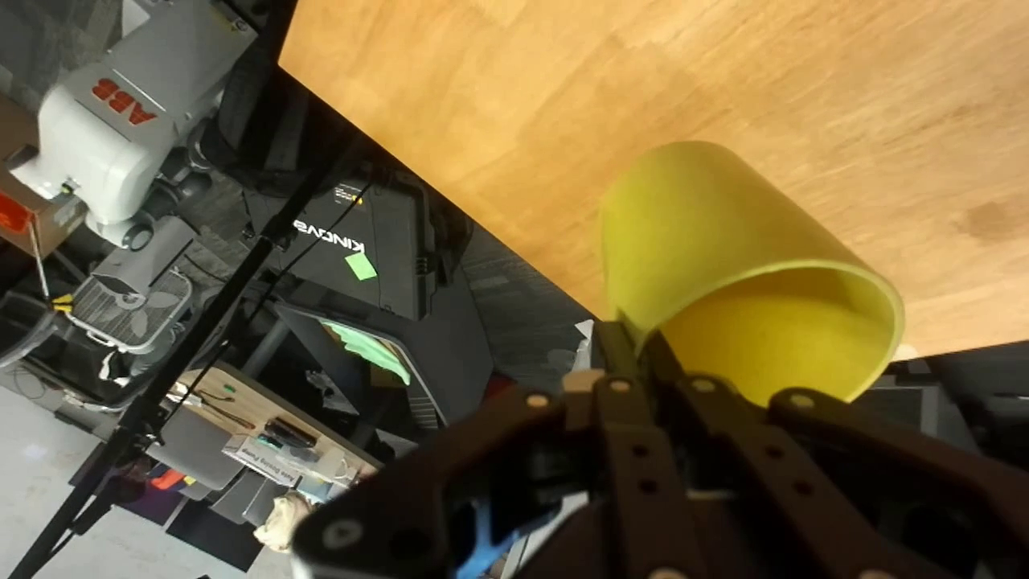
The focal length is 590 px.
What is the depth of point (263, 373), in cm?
228.1
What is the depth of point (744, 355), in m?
0.198
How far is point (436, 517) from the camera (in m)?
0.090
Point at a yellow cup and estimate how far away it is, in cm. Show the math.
Pixel: (776, 316)
Edge pixels: (610, 189), (858, 394)
Size in pixels = sqrt((858 - 610)**2 + (394 - 189)**2) = 322 px
Physical size ~ 10.0 cm
Distance from the camera = focal length * physical size / size in pixels = 590 * 10.0 / 322 = 18.3 cm
